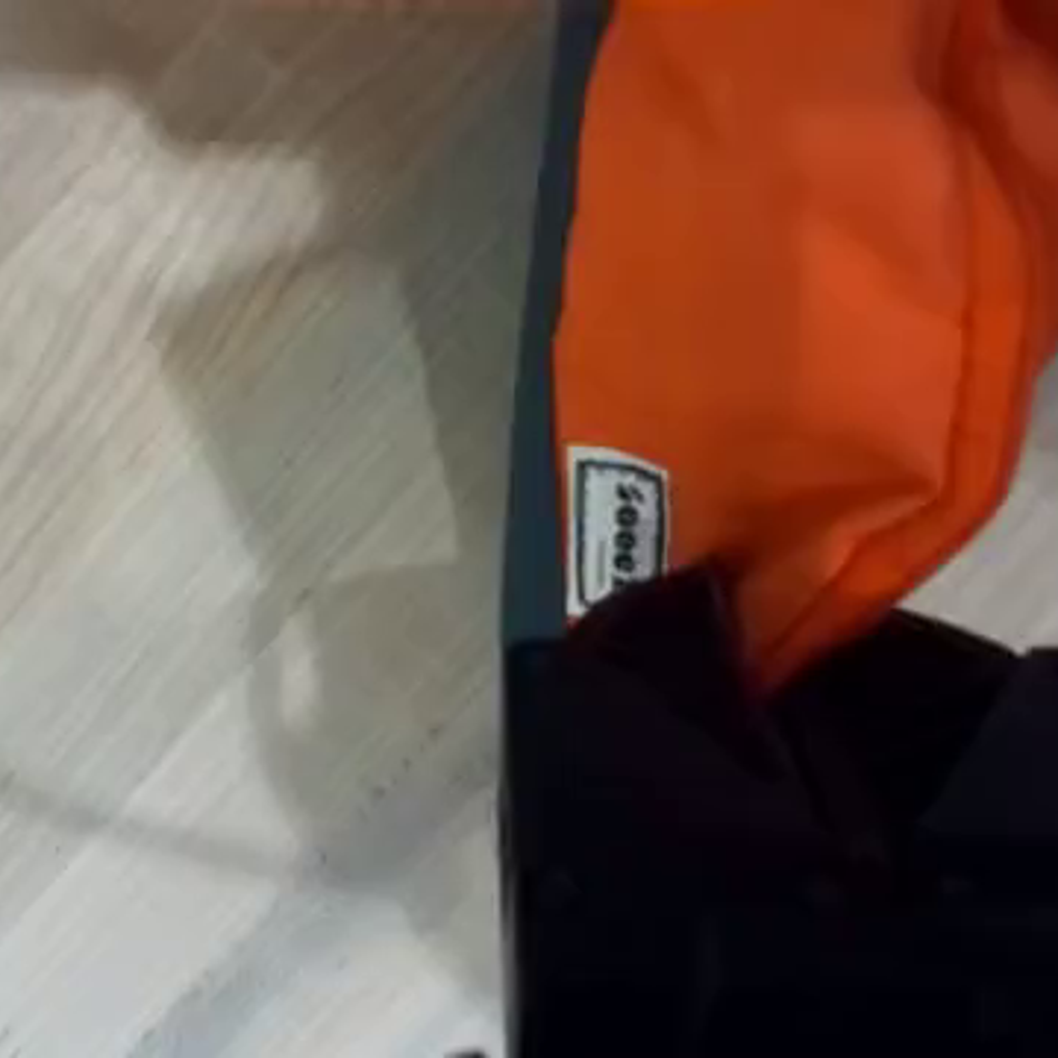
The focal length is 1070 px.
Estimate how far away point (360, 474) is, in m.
0.236
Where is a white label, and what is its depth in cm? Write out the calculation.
Pixel: (615, 530)
Edge pixels: (569, 530), (669, 532)
Apparent size = sqrt((669 - 569)^2 + (532 - 530)^2) = 100 px
True size: about 1.8 cm
Distance from the camera = focal length * true size / apparent size = 1070 * 1.8 / 100 = 19.3 cm
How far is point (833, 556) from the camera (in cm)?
16.9
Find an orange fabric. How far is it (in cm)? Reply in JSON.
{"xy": [841, 265], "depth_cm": 14.9}
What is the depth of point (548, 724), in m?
0.148
